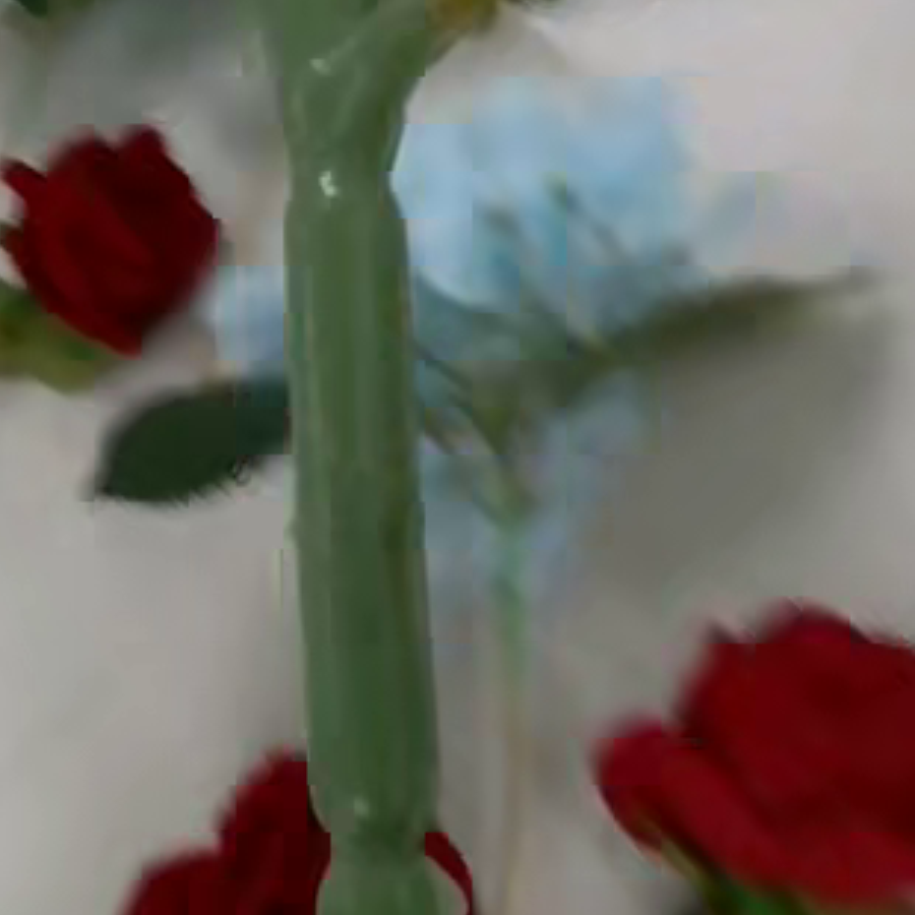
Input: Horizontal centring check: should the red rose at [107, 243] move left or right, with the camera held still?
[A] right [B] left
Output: [A] right
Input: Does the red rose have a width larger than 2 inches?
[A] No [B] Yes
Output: [B] Yes
